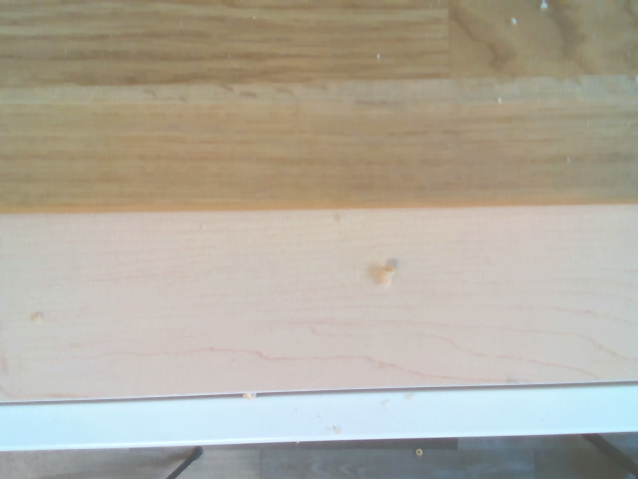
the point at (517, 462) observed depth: 834mm
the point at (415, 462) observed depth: 833mm
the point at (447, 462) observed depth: 833mm
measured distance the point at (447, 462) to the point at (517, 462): 97mm
